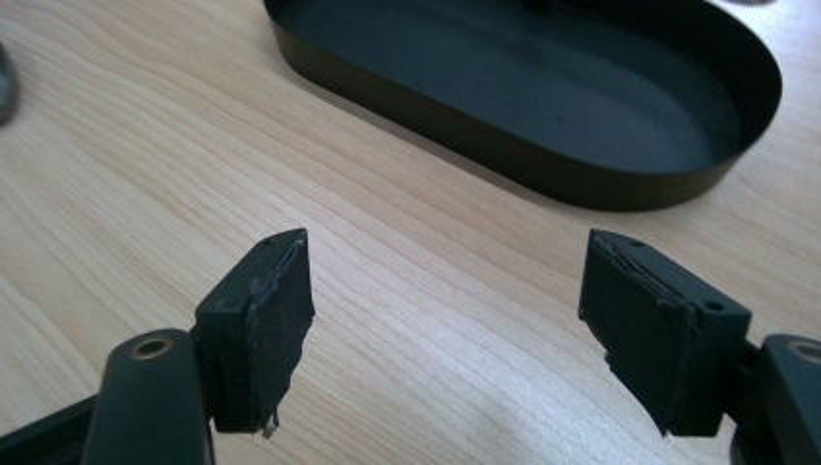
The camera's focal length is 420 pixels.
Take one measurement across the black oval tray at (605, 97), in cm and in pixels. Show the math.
True span: about 20.6 cm
Edges: (364, 104), (777, 104)
Span in pixels = 777 - 364 = 413 px
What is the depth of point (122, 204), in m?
0.210
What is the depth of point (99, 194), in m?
0.214
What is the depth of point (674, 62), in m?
0.249
